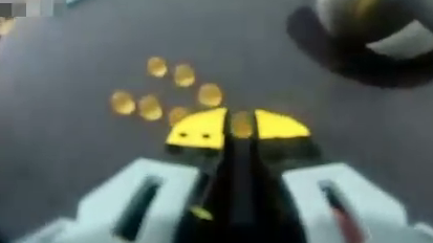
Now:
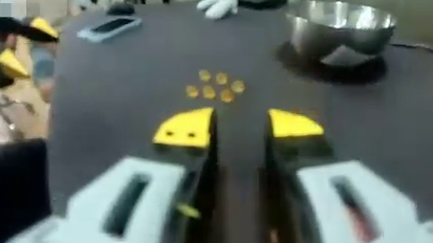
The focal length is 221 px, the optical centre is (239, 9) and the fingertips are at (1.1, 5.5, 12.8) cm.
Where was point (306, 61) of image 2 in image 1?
[333, 40]
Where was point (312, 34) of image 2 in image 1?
out of view
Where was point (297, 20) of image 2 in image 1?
out of view
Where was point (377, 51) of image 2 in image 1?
out of view
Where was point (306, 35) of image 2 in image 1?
out of view
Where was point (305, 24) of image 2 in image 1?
out of view
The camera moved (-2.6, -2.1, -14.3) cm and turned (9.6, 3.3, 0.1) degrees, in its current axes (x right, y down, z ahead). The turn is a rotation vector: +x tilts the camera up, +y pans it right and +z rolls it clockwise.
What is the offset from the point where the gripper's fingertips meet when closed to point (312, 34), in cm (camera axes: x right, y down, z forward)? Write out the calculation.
In image 1: out of view, so can't triangulate
Estimated depth ≈ 28.2 cm
Right of the camera ≈ 9.7 cm
Down from the camera ≈ 3.3 cm
From the fingertips = (right, down, depth) − fingertips = (9.7, 3.3, 28.2) − (1.1, 5.5, 12.8) = (8.6, -2.2, 15.4) cm
Between the fingers? no
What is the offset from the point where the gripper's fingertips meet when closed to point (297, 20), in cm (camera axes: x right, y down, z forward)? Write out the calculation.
In image 1: out of view, so can't triangulate
Estimated depth ≈ 29.5 cm
Right of the camera = (x − centre x) × depth / focal length = (297 − 239) × 29.5 / 221 = 7.7 cm
Down from the camera = (y − centre y) × depth / focal length = (20 − 9) × 29.5 / 221 = 1.5 cm
From the fingertips = (right, down, depth) − fingertips = (7.7, 1.5, 29.5) − (1.1, 5.5, 12.8) = (6.6, -4.0, 16.7) cm
Between the fingers? no
